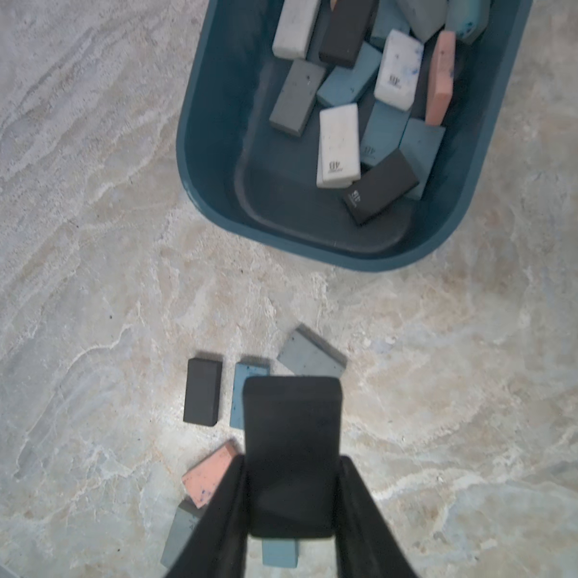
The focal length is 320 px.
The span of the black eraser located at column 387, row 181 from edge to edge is 1.0 inches.
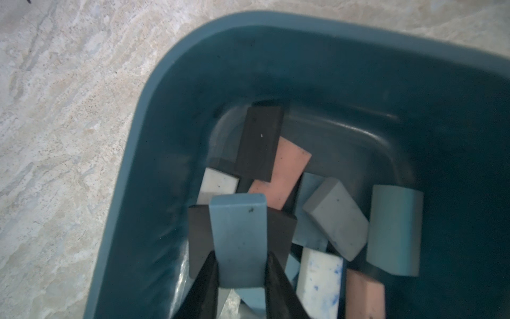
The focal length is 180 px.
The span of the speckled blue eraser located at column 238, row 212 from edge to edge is 0.9 inches.
